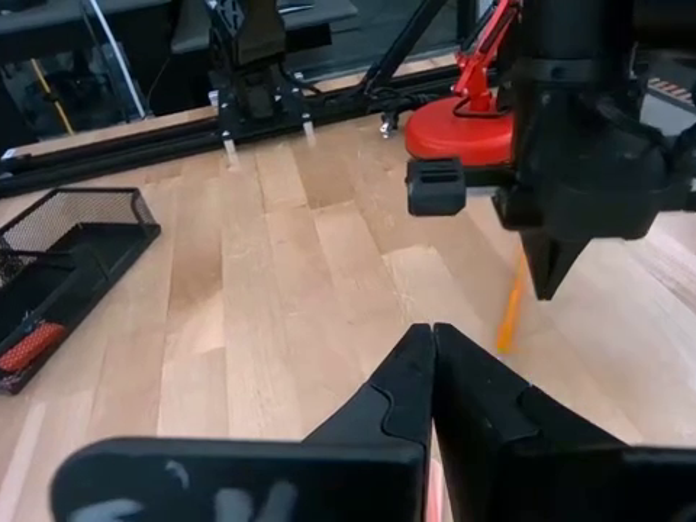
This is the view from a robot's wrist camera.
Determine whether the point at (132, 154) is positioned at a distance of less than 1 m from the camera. yes
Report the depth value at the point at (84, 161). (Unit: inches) I'd say 24.9 in.
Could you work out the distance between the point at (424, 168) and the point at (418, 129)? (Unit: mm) approx 281 mm
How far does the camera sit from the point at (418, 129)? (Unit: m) About 0.539 m.
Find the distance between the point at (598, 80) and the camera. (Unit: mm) It's 220 mm away.
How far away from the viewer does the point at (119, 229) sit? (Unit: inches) It's 19.6 in away.
